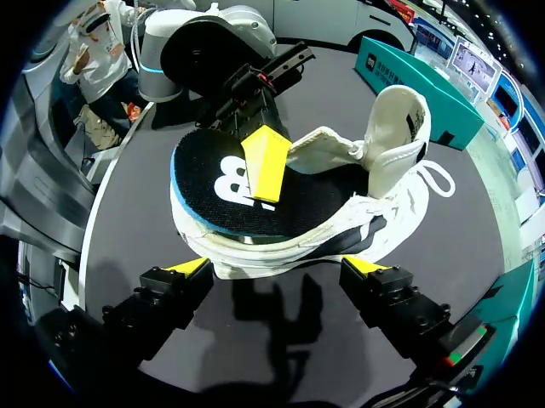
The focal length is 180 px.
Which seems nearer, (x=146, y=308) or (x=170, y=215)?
(x=146, y=308)

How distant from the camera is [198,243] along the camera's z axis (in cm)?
10.8

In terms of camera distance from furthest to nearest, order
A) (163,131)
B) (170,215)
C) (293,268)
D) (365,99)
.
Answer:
(365,99) → (163,131) → (170,215) → (293,268)

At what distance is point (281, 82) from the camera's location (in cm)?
12.7

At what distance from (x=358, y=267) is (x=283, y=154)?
0.08 metres

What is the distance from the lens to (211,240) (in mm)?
106

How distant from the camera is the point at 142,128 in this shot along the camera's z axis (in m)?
0.31

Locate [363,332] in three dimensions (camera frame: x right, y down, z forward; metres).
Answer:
(0.099, 0.157, 0.143)

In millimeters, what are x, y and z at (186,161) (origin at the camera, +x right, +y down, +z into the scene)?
(-40, -16, 73)

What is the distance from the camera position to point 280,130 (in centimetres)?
10.5

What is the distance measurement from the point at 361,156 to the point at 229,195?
0.11 meters

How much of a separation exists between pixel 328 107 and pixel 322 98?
0.125 feet

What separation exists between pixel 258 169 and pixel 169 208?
0.613ft

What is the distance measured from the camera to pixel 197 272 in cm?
8.7

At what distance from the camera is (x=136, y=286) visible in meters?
0.16

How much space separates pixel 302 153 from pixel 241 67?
89mm

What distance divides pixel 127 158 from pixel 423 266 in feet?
1.80

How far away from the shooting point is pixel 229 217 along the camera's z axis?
81 millimetres

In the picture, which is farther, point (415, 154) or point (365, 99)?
point (365, 99)

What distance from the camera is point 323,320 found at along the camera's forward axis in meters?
0.15

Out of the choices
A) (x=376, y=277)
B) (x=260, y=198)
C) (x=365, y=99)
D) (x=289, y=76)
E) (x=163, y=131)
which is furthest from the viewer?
(x=365, y=99)

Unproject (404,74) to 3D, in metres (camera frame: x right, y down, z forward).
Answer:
(0.284, -0.269, 0.254)

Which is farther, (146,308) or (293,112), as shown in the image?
(293,112)
